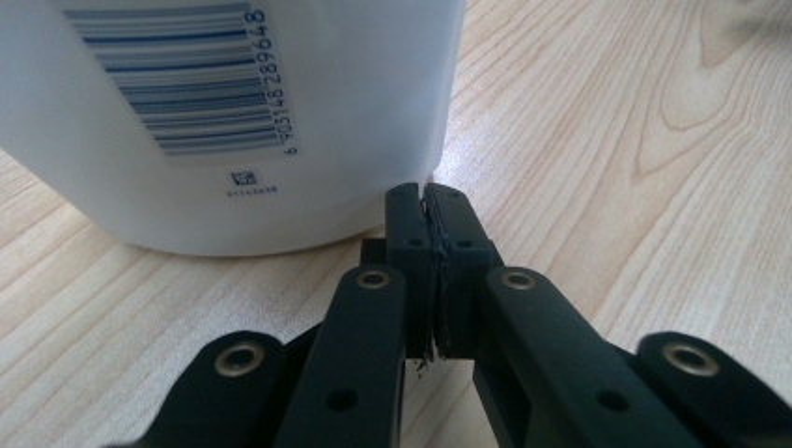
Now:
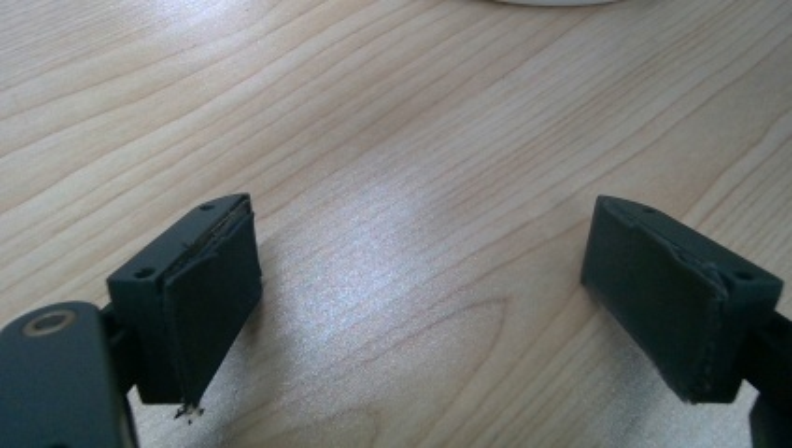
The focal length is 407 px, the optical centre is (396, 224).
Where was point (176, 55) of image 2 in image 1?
out of view
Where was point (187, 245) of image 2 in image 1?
on the gripper
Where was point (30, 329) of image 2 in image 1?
on the gripper
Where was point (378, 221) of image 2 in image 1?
out of view
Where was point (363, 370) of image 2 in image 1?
out of view
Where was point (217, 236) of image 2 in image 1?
on the gripper
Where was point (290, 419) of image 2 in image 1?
out of view
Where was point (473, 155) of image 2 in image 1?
out of view
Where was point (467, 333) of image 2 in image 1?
out of view
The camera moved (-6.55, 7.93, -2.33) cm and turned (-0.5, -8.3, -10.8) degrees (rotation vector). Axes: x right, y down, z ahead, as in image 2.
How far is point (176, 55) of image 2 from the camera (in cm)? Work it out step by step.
Match in image 1: out of view, so can't triangulate
Depth: about 13.2 cm
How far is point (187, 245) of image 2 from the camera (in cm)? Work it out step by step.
Match in image 1: it moves with the camera, so can't triangulate
Depth: about 6.9 cm
